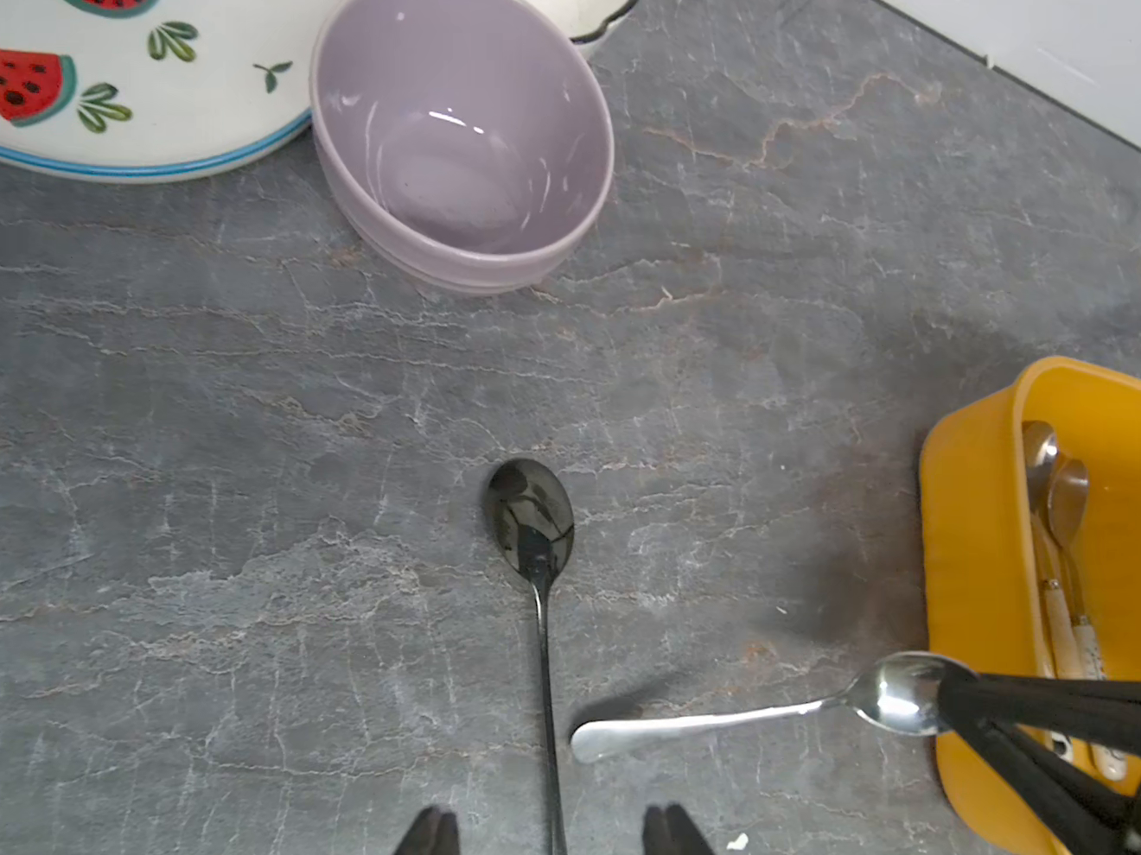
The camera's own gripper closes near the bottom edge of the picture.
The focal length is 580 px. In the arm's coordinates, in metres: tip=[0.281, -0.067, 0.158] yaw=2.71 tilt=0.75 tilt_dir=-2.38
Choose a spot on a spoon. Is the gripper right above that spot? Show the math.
Spoon: pixel (528, 504)
Where the gripper would land: (426, 715)
Offset right in the image: about 0.041 m
Offset up in the image: about 0.084 m
Image right, in the arm's axes = (cos(yaw), sin(yaw)) = (cos(2.71), sin(2.71)) = (-0.908, 0.418)
Image up, in the arm's axes = (-sin(yaw), cos(yaw)) = (-0.418, -0.908)
Move = offset right * image right + offset up * image up = 0.041 * (-0.908, 0.418) + 0.084 * (-0.418, -0.908) = (-0.072, -0.059) m
New position = tip + move = (0.281, -0.067) + (-0.072, -0.059) = (0.209, -0.126) m
Distance to move = sqrt((-0.072)^2 + (-0.059)^2) = 0.093 m
Lined up (within 0.02 m)? 0.093 >= 0.02, so no
